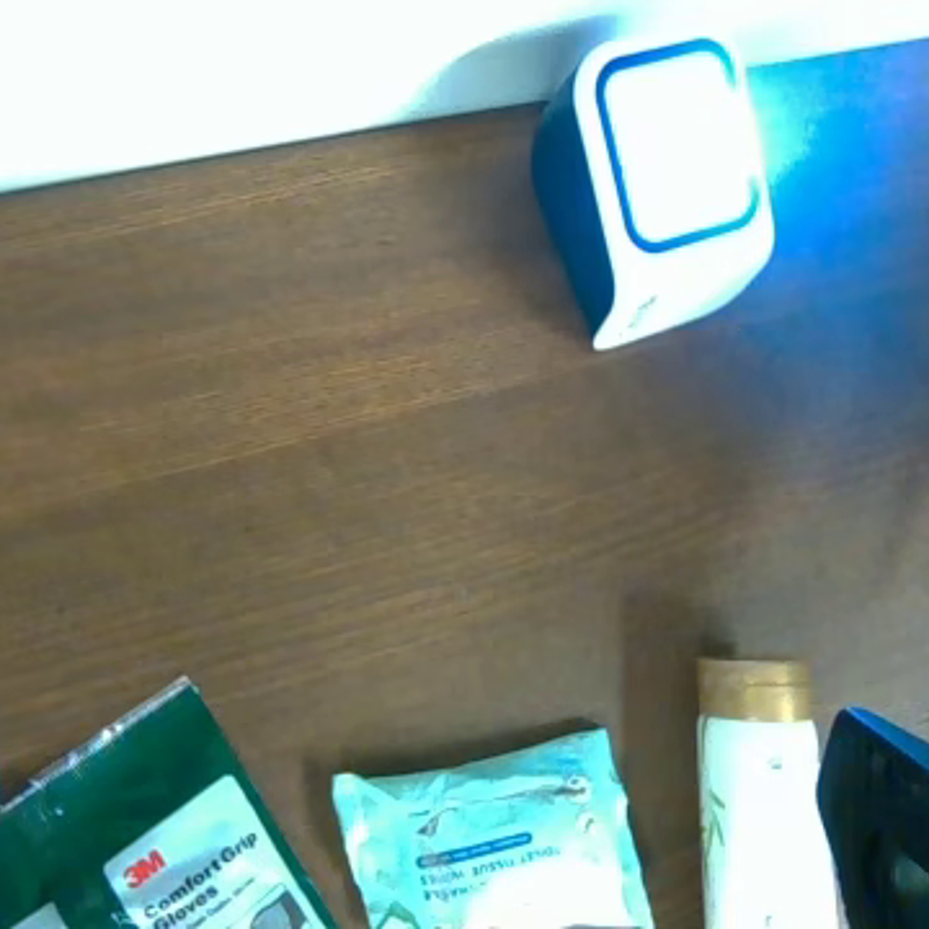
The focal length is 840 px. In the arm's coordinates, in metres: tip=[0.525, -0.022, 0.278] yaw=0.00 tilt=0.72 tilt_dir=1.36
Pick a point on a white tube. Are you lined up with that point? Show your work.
White tube: pixel (767, 865)
Spot straight below the gripper: (291, 693)
Offset right in the image ~ 0.203 m
Offset up in the image ~ -0.069 m
Image right, in the arm's axes = (cos(yaw), sin(yaw)) = (cos(0.00), sin(0.00)) = (1.000, 0.000)
Image up, in the arm's axes = (-sin(yaw), cos(yaw)) = (0.000, 1.000)
Move = offset right * image right + offset up * image up = 0.203 * (1.000, 0.000) + (-0.069) * (0.000, 1.000) = (0.203, -0.069) m
Target = tip + move = (0.525, -0.022) + (0.203, -0.069) = (0.728, -0.091) m
Distance to move = sqrt(0.203**2 + (-0.069)**2) = 0.214 m
Lined up (within 0.02 m)? 0.214 >= 0.02, so no
